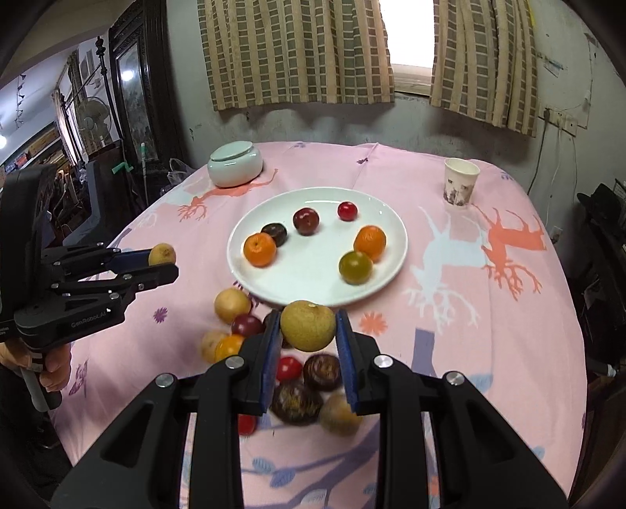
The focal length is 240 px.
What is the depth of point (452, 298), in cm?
26.5
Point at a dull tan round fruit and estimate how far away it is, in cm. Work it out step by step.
Pixel: (307, 324)
Edge pixels: (300, 350), (314, 303)
Apparent span = sqrt((314 - 300)**2 + (350 - 303)**2) = 49 px
Real span ~ 2.3 cm
Depth = focal length * real span / apparent span = 240 * 2.3 / 49 = 11.3 cm
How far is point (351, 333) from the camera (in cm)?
9.7
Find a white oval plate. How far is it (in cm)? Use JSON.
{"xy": [303, 271], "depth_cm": 32.4}
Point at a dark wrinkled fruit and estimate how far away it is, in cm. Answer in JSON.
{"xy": [296, 405], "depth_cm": 18.4}
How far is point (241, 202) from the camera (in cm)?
47.6
